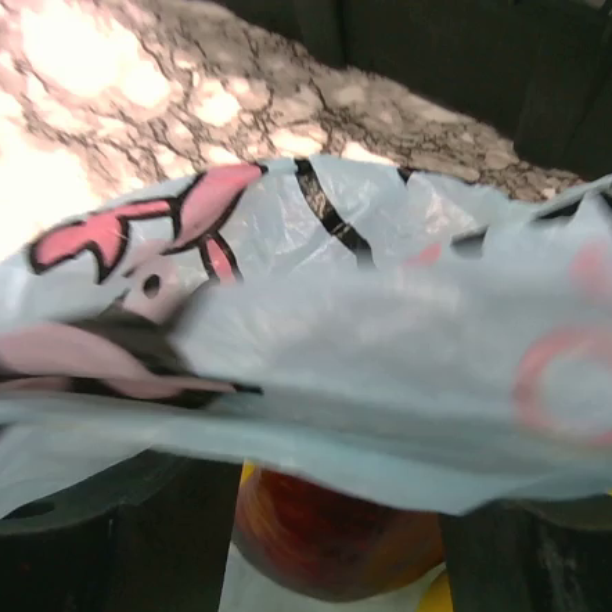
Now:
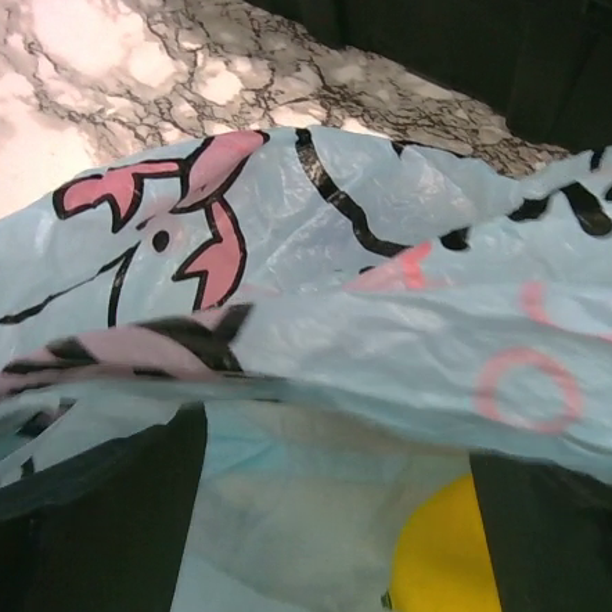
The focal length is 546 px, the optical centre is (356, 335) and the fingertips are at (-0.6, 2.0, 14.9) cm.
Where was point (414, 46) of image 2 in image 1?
[418, 67]
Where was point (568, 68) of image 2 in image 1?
[583, 94]
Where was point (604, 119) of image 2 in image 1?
out of view
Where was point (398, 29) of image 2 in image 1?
[402, 51]
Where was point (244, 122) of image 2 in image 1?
[242, 145]
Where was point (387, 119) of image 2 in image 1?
[390, 143]
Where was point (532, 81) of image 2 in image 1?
[543, 105]
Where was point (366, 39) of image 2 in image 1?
[368, 60]
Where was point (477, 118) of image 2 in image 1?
[483, 142]
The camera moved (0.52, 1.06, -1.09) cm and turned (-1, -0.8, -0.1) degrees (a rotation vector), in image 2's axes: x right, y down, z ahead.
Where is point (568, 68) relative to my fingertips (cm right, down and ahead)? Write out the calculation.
Same point in image 1: (583, 94)
Lens distortion: small
With the camera's turn undone = (583, 94) rotated by (1, 0.8, 0.1) degrees = (594, 81)
Shift in x = 594 − 568 = 26 px
Pixels from centre = 594 − 356 = 238 px
Depth = (focal length × move right − pixels from centre × move ahead) / shift = (546 × 0.52 − 238 × (-1.09)) / 26 = (283.92 − (-259.42)) / 26 = 543.34 / 26 = 20.9 cm
Right of the camera ≈ 8.2 cm
Down from the camera ≈ -10.4 cm
Offset = (right, down, depth) − fingertips = (8.2, -10.4, 20.9) − (-0.6, 2.0, 14.9) = (8.8, -12.4, 6.0) cm
Between the fingers? no
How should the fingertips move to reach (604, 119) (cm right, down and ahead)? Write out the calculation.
Same point in image 1: out of view, so can't triangulate
Depth by eye ≈ 22.4 cm
Right of the camera ≈ 10.3 cm
Down from the camera ≈ -9.0 cm
Offset = (right, down, depth) − fingertips = (10.3, -9.0, 22.4) − (-0.6, 2.0, 14.9) = (10.9, -11.0, 7.5) cm
Between the fingers? no
